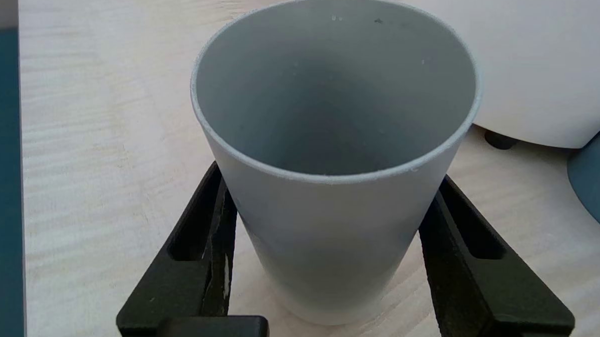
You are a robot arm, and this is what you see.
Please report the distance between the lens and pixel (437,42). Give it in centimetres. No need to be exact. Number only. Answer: 10
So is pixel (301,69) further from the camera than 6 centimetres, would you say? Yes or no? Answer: yes
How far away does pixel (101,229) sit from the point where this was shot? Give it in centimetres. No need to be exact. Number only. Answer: 18
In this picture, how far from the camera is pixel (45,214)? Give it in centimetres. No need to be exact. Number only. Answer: 18
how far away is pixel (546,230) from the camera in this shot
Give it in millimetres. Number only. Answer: 209
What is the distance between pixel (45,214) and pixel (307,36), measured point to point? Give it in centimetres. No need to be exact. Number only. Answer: 18
